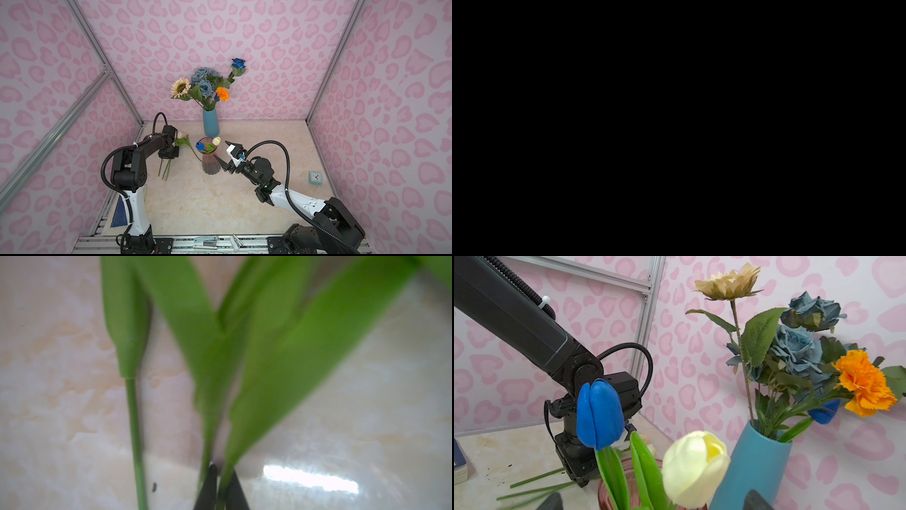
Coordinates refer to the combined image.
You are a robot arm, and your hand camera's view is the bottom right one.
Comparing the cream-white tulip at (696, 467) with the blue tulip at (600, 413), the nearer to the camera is the cream-white tulip.
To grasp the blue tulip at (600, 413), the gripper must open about 3.0 cm.
